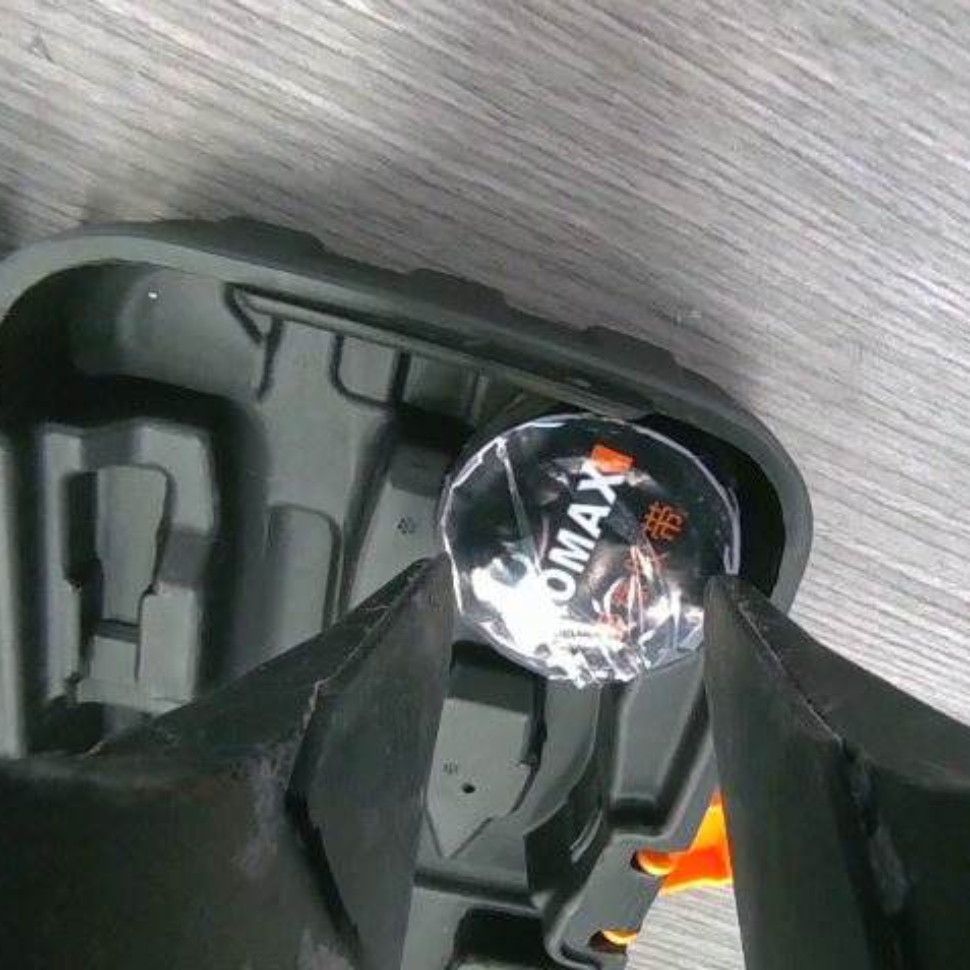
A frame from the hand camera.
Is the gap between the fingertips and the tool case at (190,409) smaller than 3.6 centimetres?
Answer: No
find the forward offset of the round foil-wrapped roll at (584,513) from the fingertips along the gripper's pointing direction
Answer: 9 millimetres
